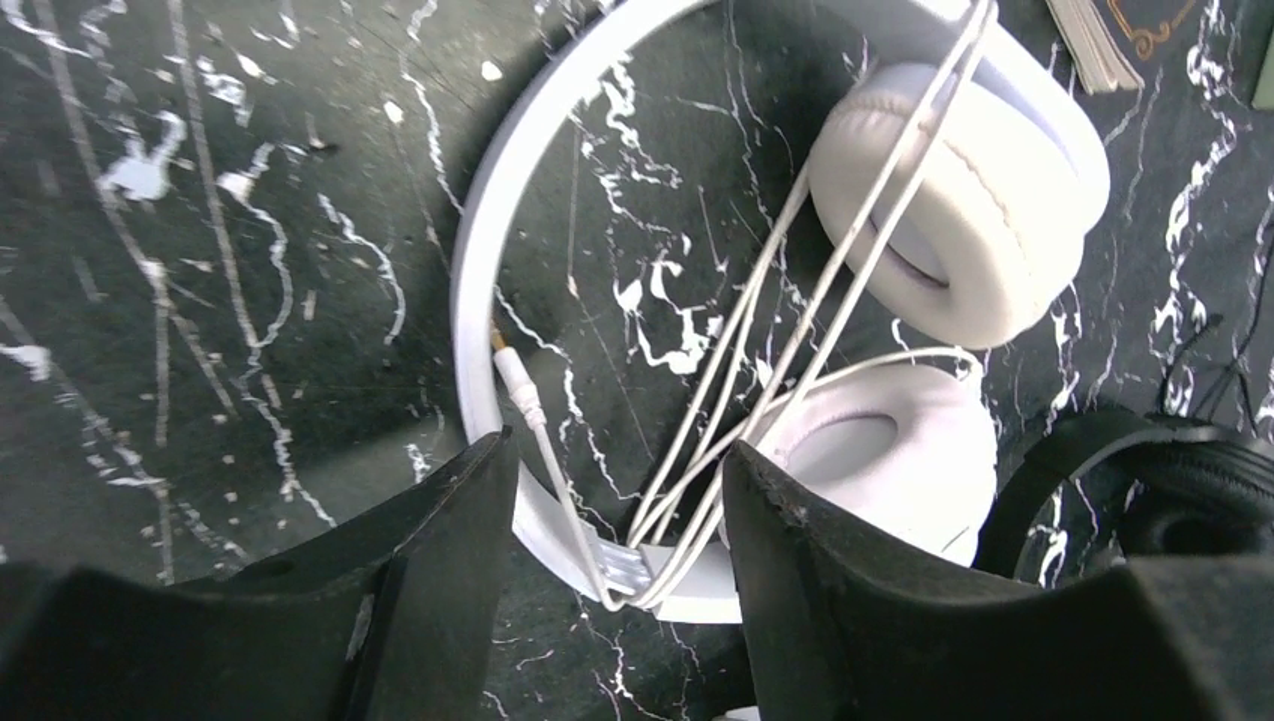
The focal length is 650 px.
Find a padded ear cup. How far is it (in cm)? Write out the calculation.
Pixel: (887, 443)
Edge pixels: (810, 395), (994, 493)
Apparent size = sqrt((994 - 810)^2 + (493 - 395)^2) = 208 px
Physical size ≈ 6.1 cm
Depth = focal length * physical size / apparent size = 650 * 6.1 / 208 = 19.1 cm
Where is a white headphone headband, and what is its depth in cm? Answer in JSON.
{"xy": [573, 74], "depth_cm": 14.7}
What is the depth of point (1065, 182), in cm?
15.9
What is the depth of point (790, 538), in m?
0.089
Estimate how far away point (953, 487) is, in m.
0.179
